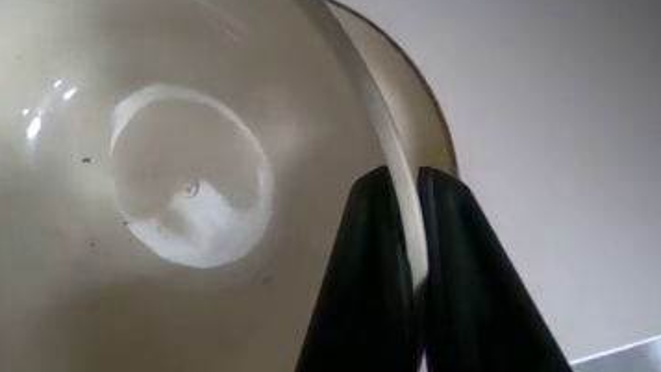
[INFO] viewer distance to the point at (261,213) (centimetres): 18
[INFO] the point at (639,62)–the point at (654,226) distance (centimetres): 5
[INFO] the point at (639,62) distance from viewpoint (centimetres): 17
